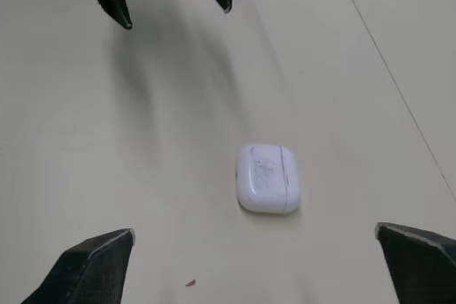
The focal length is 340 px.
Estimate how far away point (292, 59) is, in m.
0.322
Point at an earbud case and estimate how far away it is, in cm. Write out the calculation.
Location: (269, 177)
Opposite edges: (235, 179), (300, 179)
Size in the image = 300 - 235 = 65 px
Actual size: about 4.5 cm
Depth = focal length * actual size / size in the image = 340 * 4.5 / 65 = 23.5 cm
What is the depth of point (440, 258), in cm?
7.2
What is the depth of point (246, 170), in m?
0.237
